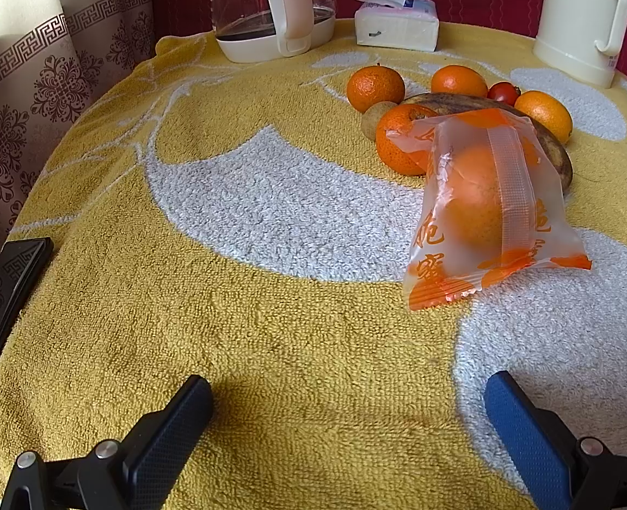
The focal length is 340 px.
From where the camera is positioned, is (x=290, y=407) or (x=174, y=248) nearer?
(x=290, y=407)

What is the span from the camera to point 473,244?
0.111m

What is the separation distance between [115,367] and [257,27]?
352 millimetres

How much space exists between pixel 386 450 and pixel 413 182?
13.2 centimetres

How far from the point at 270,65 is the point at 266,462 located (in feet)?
1.140

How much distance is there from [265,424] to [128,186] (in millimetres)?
180

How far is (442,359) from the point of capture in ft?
0.360

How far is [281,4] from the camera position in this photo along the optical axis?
10.22 inches

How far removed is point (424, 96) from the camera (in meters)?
0.193

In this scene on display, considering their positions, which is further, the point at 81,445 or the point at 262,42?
the point at 262,42

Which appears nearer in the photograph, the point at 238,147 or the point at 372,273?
the point at 372,273

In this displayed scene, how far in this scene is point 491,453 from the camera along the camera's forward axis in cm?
8.4

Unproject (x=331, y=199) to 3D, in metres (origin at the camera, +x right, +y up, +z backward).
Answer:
(0.009, 0.028, -0.169)

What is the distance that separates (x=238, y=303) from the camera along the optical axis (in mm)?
136

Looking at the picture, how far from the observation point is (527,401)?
7.5 cm

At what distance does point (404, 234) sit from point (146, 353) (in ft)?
0.412

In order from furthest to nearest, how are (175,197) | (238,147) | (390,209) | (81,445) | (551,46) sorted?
(551,46) > (238,147) > (175,197) > (390,209) > (81,445)

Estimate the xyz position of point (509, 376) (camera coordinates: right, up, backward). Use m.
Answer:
(0.063, -0.039, -0.090)

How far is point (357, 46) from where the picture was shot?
1.093ft

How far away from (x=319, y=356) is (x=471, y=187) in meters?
0.081

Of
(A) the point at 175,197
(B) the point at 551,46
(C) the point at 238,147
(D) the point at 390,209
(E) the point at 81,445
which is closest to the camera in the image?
(E) the point at 81,445

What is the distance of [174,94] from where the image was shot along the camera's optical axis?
0.274 m

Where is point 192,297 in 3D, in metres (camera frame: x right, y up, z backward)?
(-0.053, -0.018, -0.141)
